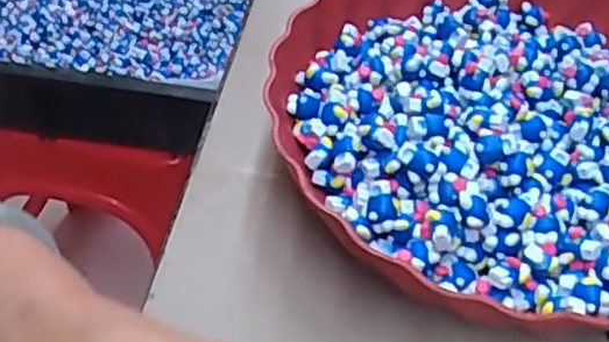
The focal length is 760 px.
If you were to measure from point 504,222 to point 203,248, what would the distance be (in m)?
0.143

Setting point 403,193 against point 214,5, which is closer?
point 403,193

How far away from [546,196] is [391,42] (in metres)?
0.123

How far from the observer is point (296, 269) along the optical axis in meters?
0.353

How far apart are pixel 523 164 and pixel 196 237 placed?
161 mm

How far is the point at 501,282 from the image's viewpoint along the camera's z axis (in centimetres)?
32.0

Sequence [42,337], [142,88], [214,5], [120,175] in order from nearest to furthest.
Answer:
[42,337] → [142,88] → [120,175] → [214,5]

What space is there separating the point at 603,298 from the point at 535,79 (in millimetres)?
136

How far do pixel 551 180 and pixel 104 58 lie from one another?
0.550 metres

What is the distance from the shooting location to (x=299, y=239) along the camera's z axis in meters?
0.363

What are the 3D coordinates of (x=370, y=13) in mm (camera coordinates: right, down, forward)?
(39, -93, 440)

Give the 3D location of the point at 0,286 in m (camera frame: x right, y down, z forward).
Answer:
(-0.089, 0.034, 0.230)

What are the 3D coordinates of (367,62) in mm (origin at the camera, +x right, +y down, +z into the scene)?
(32, -56, 387)

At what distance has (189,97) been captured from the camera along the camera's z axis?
0.666m

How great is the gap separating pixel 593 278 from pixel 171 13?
64.1 centimetres

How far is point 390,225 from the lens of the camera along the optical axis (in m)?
0.329

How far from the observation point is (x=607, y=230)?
0.339 metres

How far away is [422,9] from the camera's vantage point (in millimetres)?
448

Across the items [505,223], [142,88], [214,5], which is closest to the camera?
[505,223]

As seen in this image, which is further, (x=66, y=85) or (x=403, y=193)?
(x=66, y=85)

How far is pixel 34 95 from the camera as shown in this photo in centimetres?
69.8

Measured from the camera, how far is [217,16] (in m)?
0.866

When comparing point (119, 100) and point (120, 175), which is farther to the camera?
point (120, 175)
